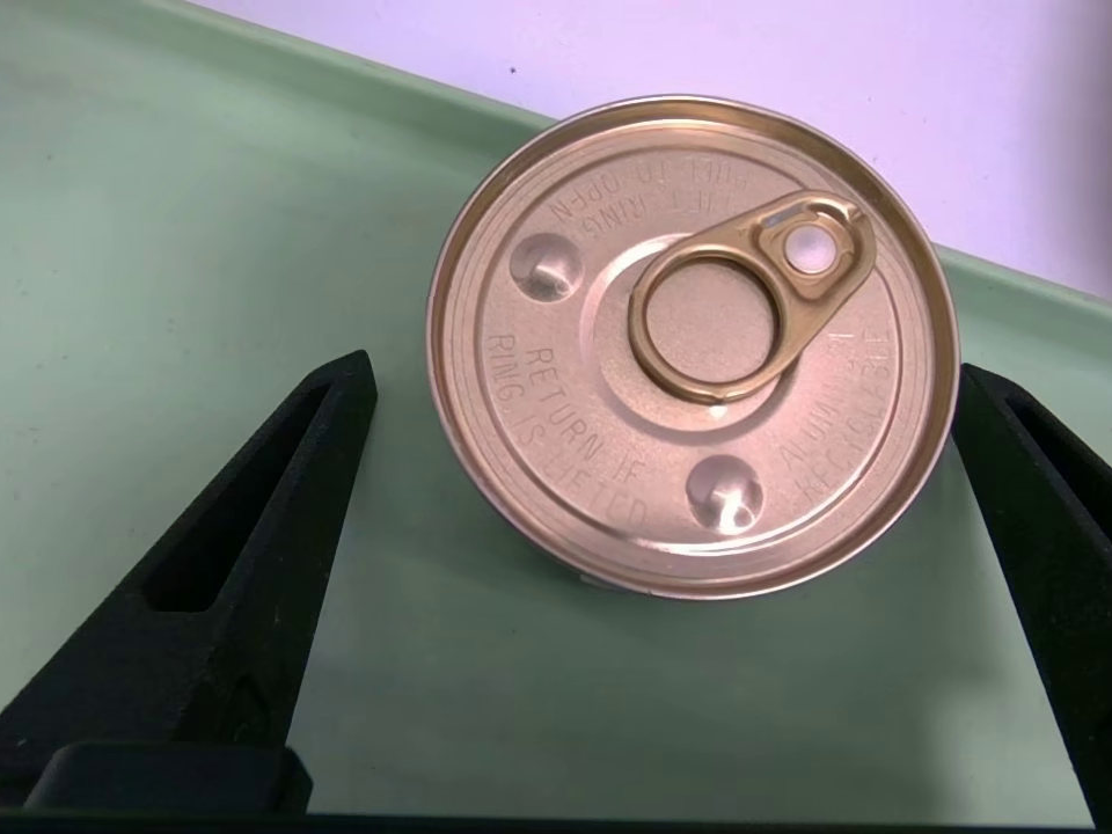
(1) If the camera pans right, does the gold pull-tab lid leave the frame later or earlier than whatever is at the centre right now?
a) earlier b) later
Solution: b
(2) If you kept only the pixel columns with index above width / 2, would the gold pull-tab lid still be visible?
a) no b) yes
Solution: b
